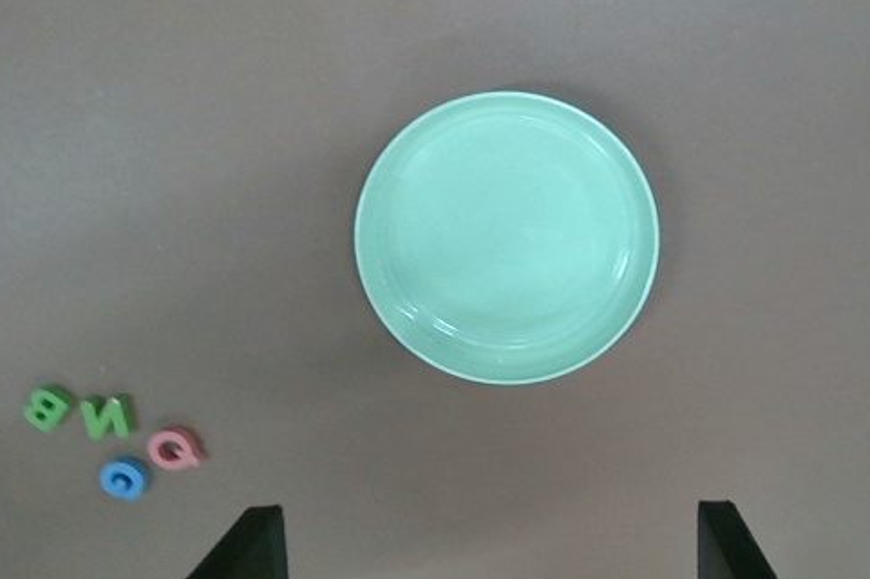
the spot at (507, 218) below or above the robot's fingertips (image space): above
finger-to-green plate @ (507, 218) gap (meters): 0.323
